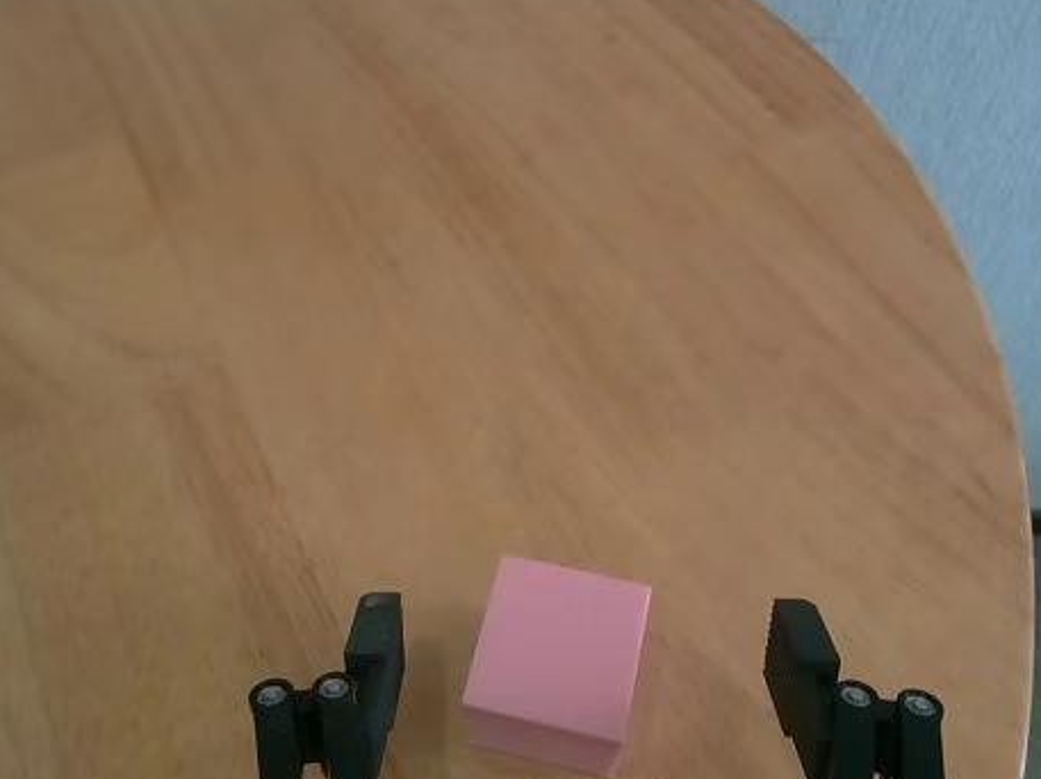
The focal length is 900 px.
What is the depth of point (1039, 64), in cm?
54.0
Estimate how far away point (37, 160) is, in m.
0.294
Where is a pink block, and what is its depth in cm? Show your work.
Position in the image: (561, 661)
Edge pixels: (535, 760), (577, 571)
Size in the image = √((577 − 535)² + (760 − 571)²) = 194 px
Physical size ≈ 3.9 cm
Depth = focal length × physical size ÷ size in the image = 900 × 3.9 ÷ 194 = 18.1 cm
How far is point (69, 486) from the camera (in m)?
0.222
